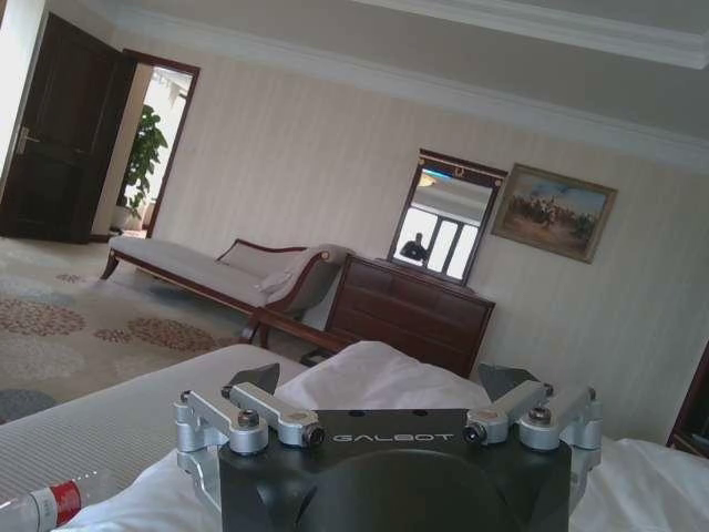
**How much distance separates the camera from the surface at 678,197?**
322 cm.

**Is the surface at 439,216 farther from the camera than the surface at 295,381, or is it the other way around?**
The surface at 439,216.

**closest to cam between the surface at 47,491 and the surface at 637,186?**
The surface at 47,491.

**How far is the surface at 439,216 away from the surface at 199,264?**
200 cm.

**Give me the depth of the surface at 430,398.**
132 cm.

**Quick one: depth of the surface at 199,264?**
355 cm.

